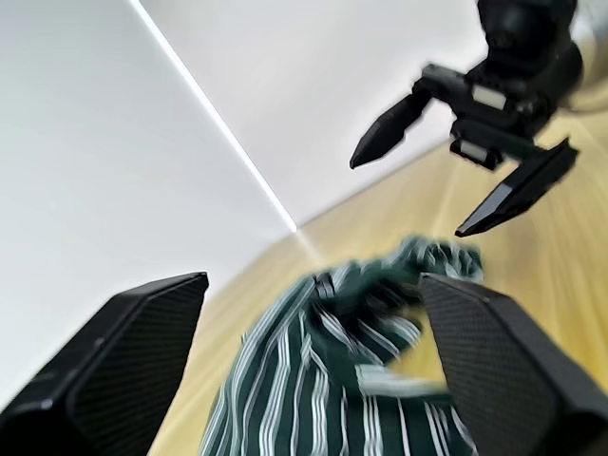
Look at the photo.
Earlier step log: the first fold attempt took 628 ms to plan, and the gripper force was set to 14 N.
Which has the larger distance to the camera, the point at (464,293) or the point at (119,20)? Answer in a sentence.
It's the point at (119,20).

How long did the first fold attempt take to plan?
It took 628 ms to plan.

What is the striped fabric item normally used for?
It looks like a garment, which is normally worn as clothing.

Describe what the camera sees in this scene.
A dark green garment with white stripes lies crumpled on a light wooden surface. Two dark gripper fingers show at the bottom edge, and another black robotic gripper reaches in from the upper right. A plain white area fills the upper left.

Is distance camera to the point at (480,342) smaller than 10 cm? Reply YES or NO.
YES

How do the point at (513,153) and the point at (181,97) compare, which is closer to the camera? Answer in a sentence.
The point at (513,153) sits closer.

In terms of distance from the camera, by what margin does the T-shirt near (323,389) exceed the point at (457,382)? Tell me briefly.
Roughly 13.3 cm.

